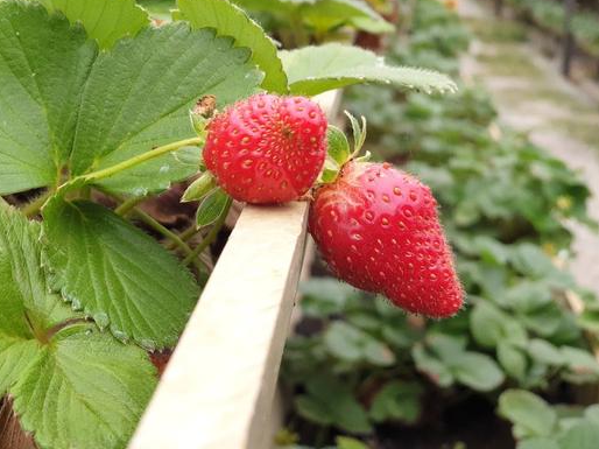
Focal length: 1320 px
Q: How far from the camera would you say the point at (x=346, y=222) is?
A: approx. 30.3 cm
Q: Compute the depth of the point at (x=284, y=111) in camera coordinates.
A: approx. 28.8 cm
Q: distance camera the strawberry with green calyx seen at (x=383, y=233)
A: approx. 30.5 cm
Q: What's the camera depth reading for the strawberry stem seen at (x=127, y=163)?
A: approx. 28.8 cm
